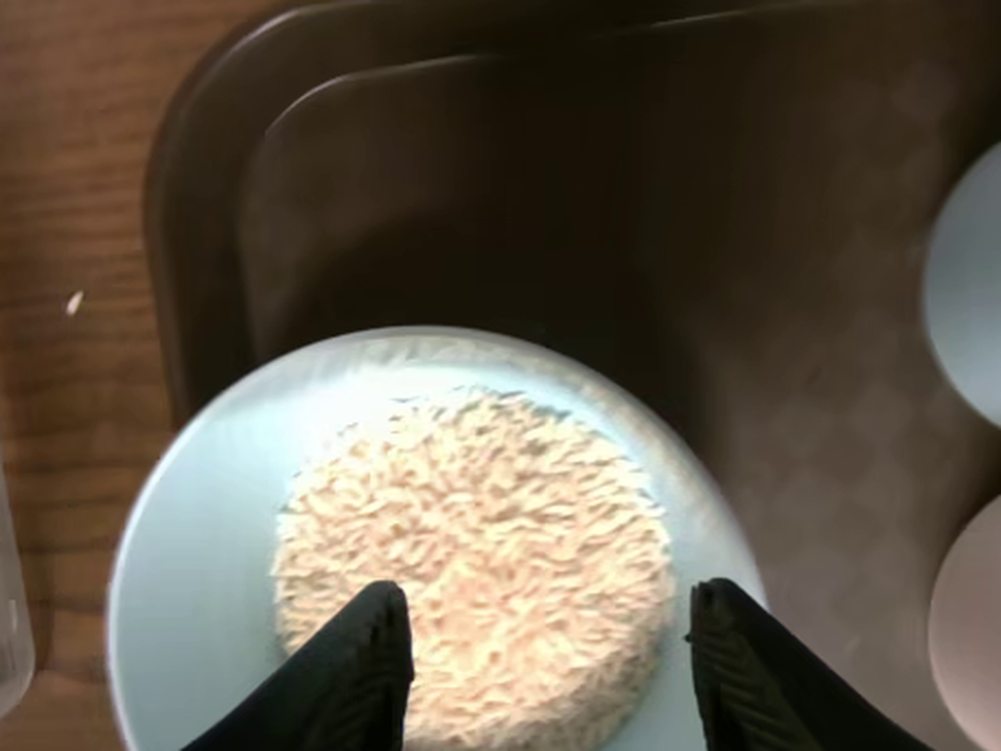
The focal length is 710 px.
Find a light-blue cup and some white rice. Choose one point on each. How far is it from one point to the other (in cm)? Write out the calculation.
Light-blue cup: at (191, 638), depth: about 14.6 cm
White rice: at (469, 498), depth: about 16.1 cm
Offset in the image plane: about 6.2 cm
Depth offset = 16.1 - 14.6 = 1.5 cm
Straight-line distance = sqrt(offset in the image plane^2 + depth offset^2) = sqrt(6.2^2 + 1.5^2) = 6.4 cm
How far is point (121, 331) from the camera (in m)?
0.18
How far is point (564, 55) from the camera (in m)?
0.16
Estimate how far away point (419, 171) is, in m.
0.17
